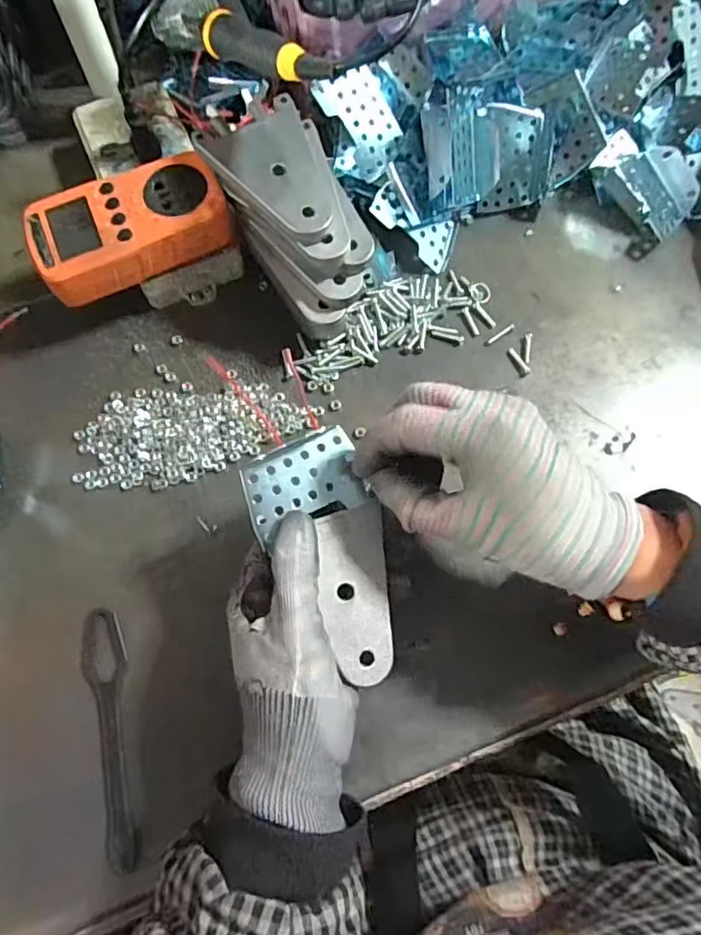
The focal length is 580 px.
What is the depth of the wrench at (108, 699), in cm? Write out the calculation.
Opposite edges: (99, 607), (121, 875)
Physical size across the view ~ 15.9 cm
Size in pixels = sqrt((121 - 99)**2 + (875 - 607)**2) = 269 px
Distance from the camera = focal length * physical size / size in pixels = 580 * 15.9 / 269 = 34.3 cm
